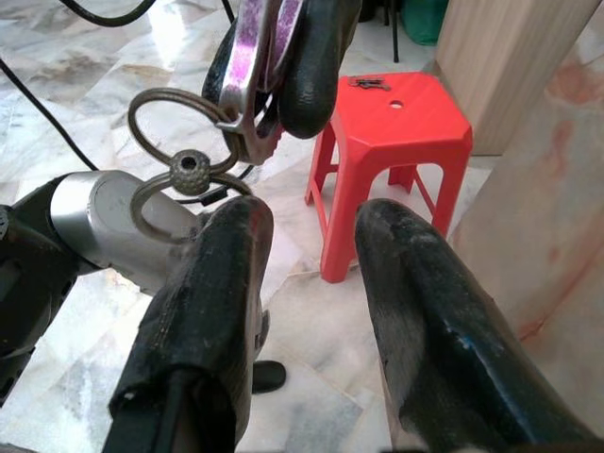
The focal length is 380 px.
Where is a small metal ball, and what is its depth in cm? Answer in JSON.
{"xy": [190, 164], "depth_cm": 8.6}
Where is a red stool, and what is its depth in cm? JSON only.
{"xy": [406, 126], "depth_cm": 73.1}
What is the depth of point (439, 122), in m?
0.74
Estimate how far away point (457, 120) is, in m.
0.74
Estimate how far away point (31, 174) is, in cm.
120.5
